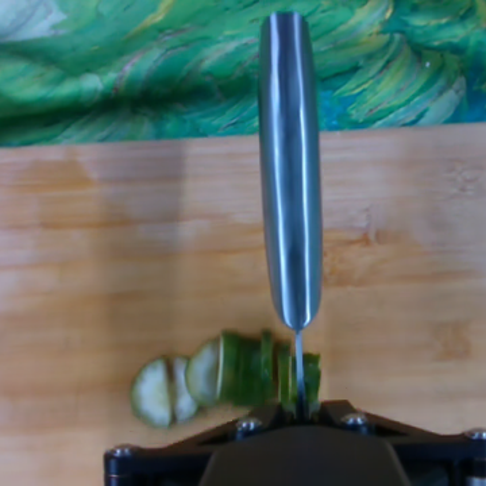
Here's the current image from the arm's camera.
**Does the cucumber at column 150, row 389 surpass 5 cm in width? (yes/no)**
no

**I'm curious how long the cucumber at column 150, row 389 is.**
3.0 cm

